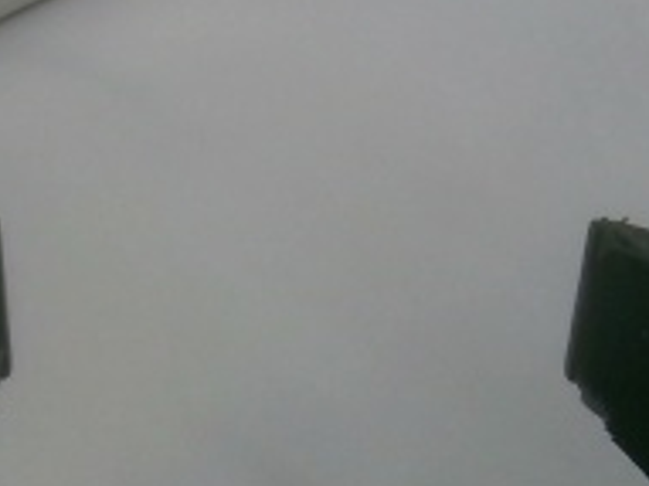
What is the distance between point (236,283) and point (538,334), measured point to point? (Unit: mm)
88 millimeters

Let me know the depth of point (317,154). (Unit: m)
0.276 meters

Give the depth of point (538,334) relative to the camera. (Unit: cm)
21.6 centimeters

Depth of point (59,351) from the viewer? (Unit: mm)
212 millimeters

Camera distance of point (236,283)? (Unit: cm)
23.1 centimeters

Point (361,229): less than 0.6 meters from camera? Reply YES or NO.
YES

